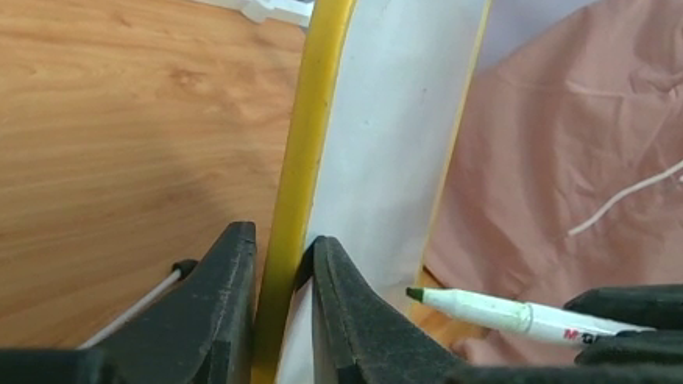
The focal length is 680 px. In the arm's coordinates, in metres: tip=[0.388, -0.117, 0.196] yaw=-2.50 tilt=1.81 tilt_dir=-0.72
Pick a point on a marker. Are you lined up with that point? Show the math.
Marker: at (557, 325)
Where the gripper would land, going straight down: (283, 243)
Gap right in the image ≈ 0.079 m
Gap up in the image ≈ 0.012 m (measured parallel to the ground, though from here the point appears below the landing spot)
Image right, in the arm's axes = (cos(yaw), sin(yaw)) = (cos(-2.50), sin(-2.50)) = (-0.801, -0.598)
Image up, in the arm's axes = (-sin(yaw), cos(yaw)) = (0.598, -0.801)
Move = gap right × image right + gap up × image up = 0.079 × (-0.801, -0.598) + 0.012 × (0.598, -0.801) = (-0.056, -0.057) m
Target = tip + move = (0.388, -0.117) + (-0.056, -0.057) = (0.332, -0.174) m
Distance to move = √((-0.056)² + (-0.057)²) = 0.080 m
Lined up (within 0.02 m)? 0.080 ≥ 0.02, so no
